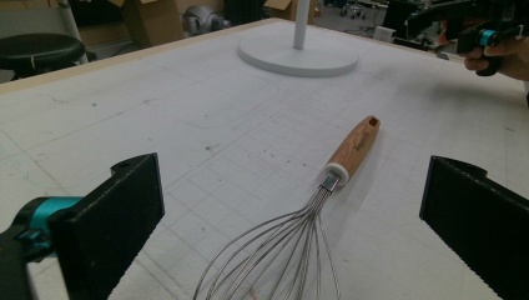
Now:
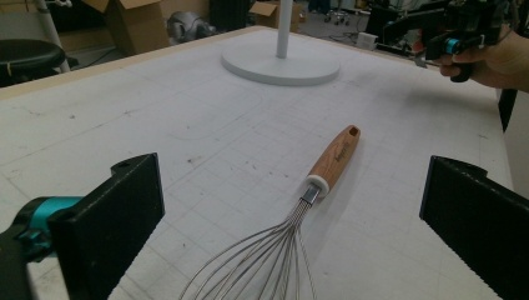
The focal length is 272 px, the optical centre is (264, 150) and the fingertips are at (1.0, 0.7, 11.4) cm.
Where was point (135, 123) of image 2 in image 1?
[154, 111]
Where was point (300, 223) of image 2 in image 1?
[319, 209]
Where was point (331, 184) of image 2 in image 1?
[351, 173]
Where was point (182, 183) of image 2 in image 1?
[201, 169]
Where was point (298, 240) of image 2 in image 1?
[318, 226]
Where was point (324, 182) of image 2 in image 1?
[344, 171]
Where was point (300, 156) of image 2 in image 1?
[318, 146]
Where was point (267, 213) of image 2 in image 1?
[286, 200]
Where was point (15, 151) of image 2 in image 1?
[42, 136]
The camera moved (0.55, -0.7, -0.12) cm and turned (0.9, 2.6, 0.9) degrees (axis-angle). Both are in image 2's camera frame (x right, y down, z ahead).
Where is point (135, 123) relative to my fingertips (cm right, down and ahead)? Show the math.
Match in image 1: (154, 111)
Lens distortion: small
With the camera's turn undone = (154, 111) rotated by (-0.9, -2.6, -0.9) degrees = (139, 116)
Parallax in y = 116 - 123 = -7 px, too small to triangulate
Depth ≈ 29.3 cm
Right of the camera = (x - centre x) × depth / focal length = (135 - 264) × 29.3 / 272 = -13.9 cm
Down from the camera = (y - centre y) × depth / focal length = (123 - 150) × 29.3 / 272 = -2.9 cm
From the fingertips = (right, down, depth) - fingertips = (-13.9, -2.9, 29.3) - (1.0, 0.7, 11.4) = (-14.9, -3.6, 17.9) cm
Is that point where the fingertips would close? no
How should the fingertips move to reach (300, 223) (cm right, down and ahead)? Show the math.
Match in image 1: (319, 209)
Lens distortion: small, but there's too little parallax to triangulate reliably
Depth ≈ 20.0 cm
Right of the camera = (x - centre x) × depth / focal length = (300 - 264) × 20.0 / 272 = 2.6 cm
Down from the camera = (y - centre y) × depth / focal length = (223 - 150) × 20.0 / 272 = 5.4 cm
From the fingertips = (right, down, depth) - fingertips = (2.6, 5.4, 20.0) - (1.0, 0.7, 11.4) = (1.6, 4.7, 8.6) cm
Is that point where the fingertips would close? no
